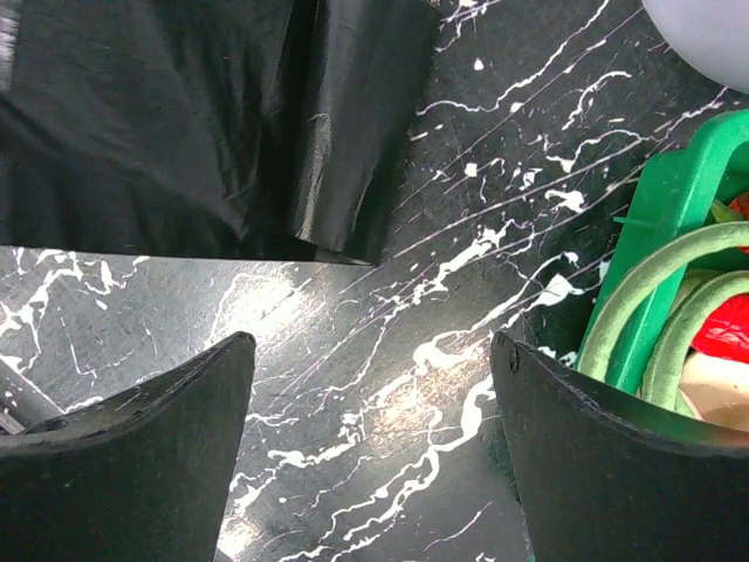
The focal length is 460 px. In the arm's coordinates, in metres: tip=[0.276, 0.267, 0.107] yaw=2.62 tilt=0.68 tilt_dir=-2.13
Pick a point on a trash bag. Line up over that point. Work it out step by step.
Trash bag: pixel (272, 143)
Spot straight below the gripper: (370, 287)
Error right in the picture: about -0.044 m
Error up in the picture: about 0.071 m
Picture right, in the arm's axes = (cos(yaw), sin(yaw)) = (cos(2.62), sin(2.62)) = (-0.867, 0.498)
Picture up, in the arm's axes = (-sin(yaw), cos(yaw)) = (-0.498, -0.867)
Move = error right * picture right + error up * picture up = -0.044 * (-0.867, 0.498) + 0.071 * (-0.498, -0.867) = (0.003, -0.083) m
Goal = tip + move = (0.276, 0.267) + (0.003, -0.083) = (0.279, 0.184) m
Length of the move = sqrt(0.003^2 + (-0.083)^2) = 0.083 m
Lined up already (within 0.02 m)? 0.083 >= 0.02, so no
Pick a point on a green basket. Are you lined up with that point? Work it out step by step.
Green basket: pixel (680, 184)
Spot straight below the gripper: (370, 287)
Error right in the picture: about 0.124 m
Error up in the picture: about 0.052 m
Picture right, in the arm's axes = (cos(yaw), sin(yaw)) = (cos(2.62), sin(2.62)) = (-0.867, 0.498)
Picture up, in the arm's axes = (-sin(yaw), cos(yaw)) = (-0.498, -0.867)
Move = error right * picture right + error up * picture up = 0.124 * (-0.867, 0.498) + 0.052 * (-0.498, -0.867) = (-0.133, 0.017) m
Goal = tip + move = (0.276, 0.267) + (-0.133, 0.017) = (0.143, 0.284) m
Length of the move = sqrt((-0.133)^2 + 0.017^2) = 0.134 m
Lined up (within 0.02 m)? 0.134 >= 0.02, so no
